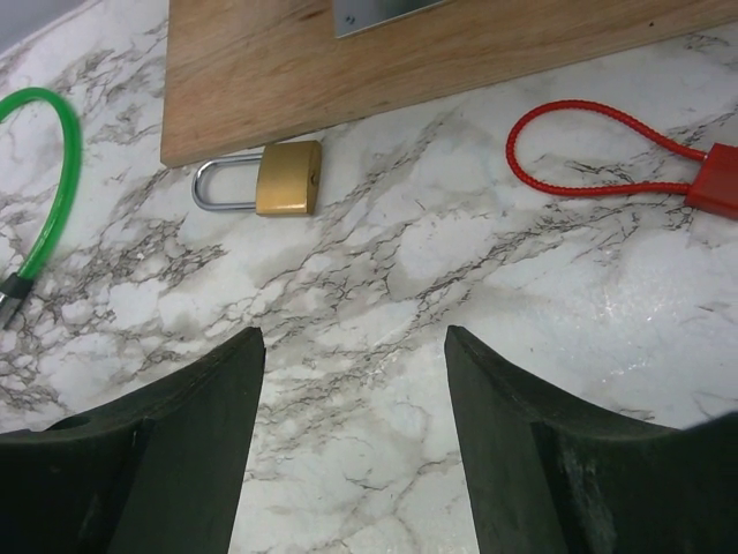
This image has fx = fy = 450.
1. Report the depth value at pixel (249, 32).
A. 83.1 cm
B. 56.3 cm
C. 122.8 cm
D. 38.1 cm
D
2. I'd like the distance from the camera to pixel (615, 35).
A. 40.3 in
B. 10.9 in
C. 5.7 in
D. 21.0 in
B
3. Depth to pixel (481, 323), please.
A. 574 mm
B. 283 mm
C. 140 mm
B
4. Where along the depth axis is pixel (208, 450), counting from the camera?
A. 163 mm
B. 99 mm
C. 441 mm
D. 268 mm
B
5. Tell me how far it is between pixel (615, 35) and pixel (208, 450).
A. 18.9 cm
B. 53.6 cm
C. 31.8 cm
C
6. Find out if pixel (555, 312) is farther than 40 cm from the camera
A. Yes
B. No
B
